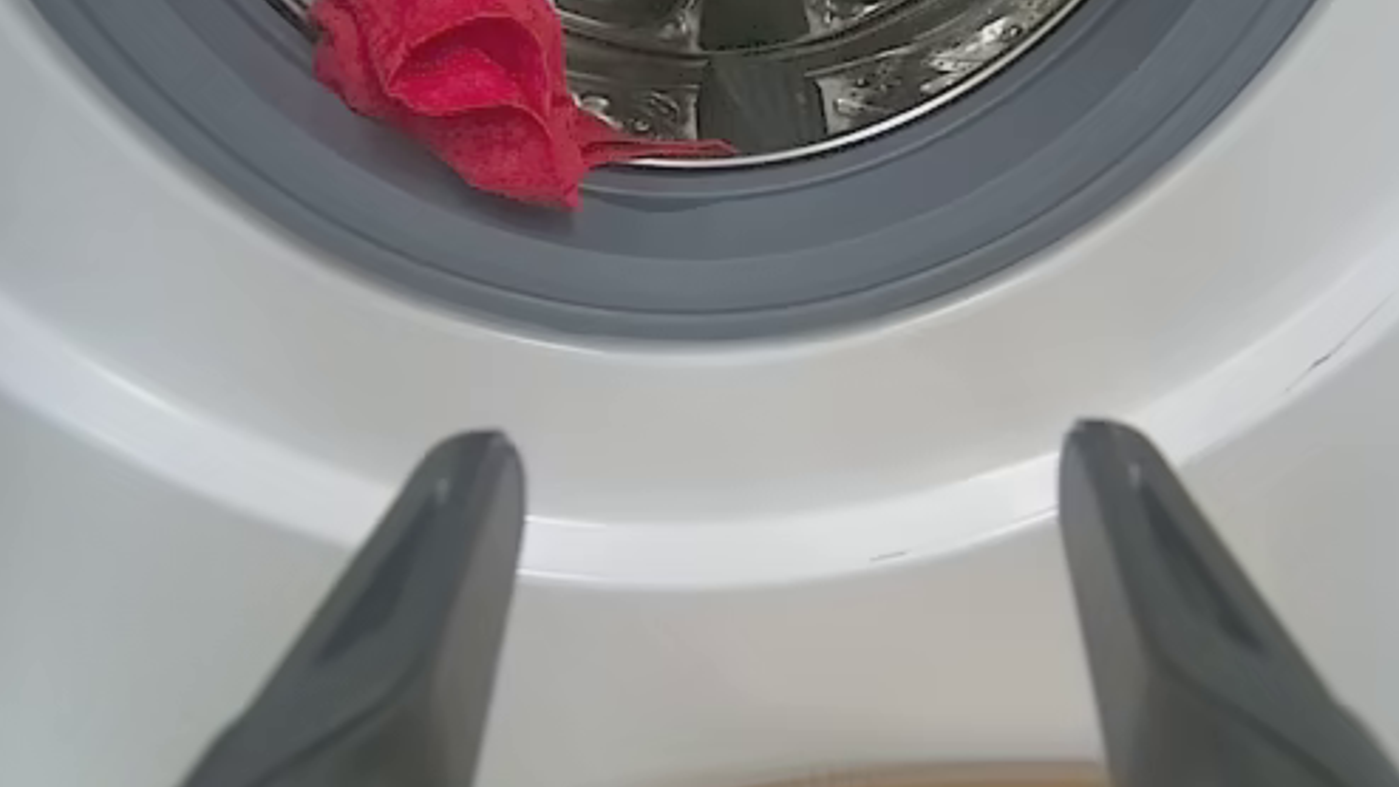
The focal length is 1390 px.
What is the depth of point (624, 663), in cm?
40.4
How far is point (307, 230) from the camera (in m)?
0.338
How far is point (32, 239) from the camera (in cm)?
33.3
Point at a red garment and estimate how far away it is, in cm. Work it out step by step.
Location: (440, 24)
Edges: (442, 160), (560, 23)
Apparent span = sqrt((560 - 442)^2 + (160 - 23)^2) = 181 px
Real span: about 4.6 cm
Depth = focal length * real span / apparent span = 1390 * 4.6 / 181 = 35.3 cm
